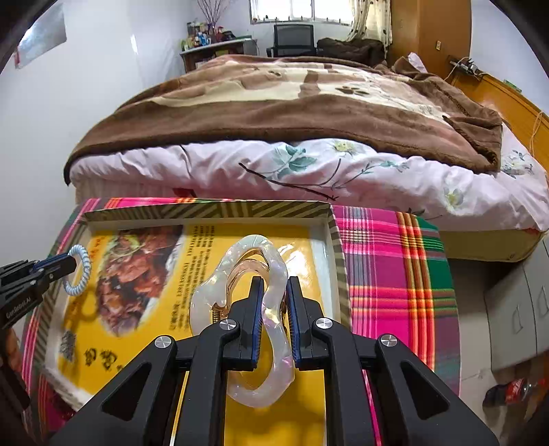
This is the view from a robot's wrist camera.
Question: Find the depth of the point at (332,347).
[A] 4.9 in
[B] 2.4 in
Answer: [B] 2.4 in

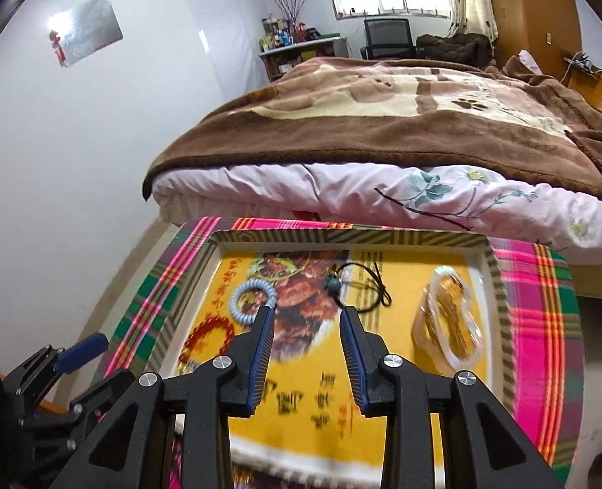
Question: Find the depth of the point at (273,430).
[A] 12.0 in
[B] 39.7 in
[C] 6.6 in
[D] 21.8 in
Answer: [C] 6.6 in

